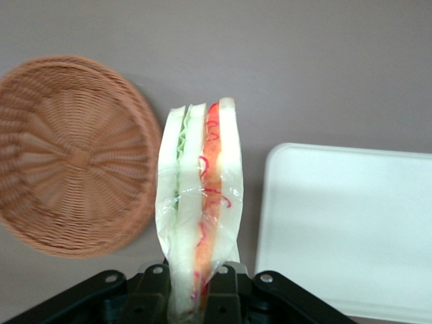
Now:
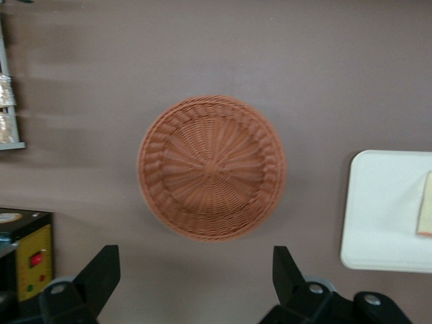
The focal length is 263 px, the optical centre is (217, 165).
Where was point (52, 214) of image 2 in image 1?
out of view
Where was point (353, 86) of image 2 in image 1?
[270, 57]
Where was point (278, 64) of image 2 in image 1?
[171, 24]
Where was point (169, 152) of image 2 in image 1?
[28, 135]
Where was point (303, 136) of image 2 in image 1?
hidden
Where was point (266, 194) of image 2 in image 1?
[144, 197]
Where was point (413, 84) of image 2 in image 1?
[350, 57]
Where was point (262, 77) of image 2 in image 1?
[149, 41]
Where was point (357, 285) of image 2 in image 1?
out of view
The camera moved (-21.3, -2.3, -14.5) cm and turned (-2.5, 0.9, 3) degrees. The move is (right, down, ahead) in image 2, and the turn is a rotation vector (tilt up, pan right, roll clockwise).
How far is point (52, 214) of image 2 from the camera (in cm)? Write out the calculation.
Same point in image 1: out of view, so can't triangulate
Depth by eye ≈ 60.4 cm
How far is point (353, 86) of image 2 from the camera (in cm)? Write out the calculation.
Same point in image 1: (270, 57)
Lens distortion: small
Without the rotation = (270, 57) rotated by (2.5, -0.9, -3) degrees = (261, 41)
Disparity in x = 261 - 353 = -92 px
Pixels from centre = 261 - 217 = 44 px
Depth = (focal length · move right - pixels from centre · move ahead) / disparity = (263 · (-21.3) - 44 · (-14.5)) / (-92) = (-5601.9 - (-638)) / (-92) = -4963.9 / (-92) = 54.0 cm
